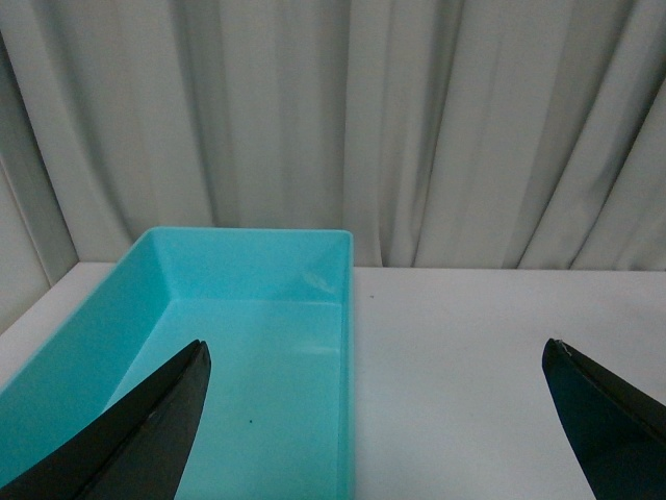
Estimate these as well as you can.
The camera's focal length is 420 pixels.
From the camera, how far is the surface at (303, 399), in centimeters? 38.3
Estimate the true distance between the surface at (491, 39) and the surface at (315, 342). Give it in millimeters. 358
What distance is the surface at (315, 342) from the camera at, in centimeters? 45.1
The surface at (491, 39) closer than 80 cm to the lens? yes
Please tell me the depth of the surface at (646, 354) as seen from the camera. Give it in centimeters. 45.3
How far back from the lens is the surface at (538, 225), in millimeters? 540
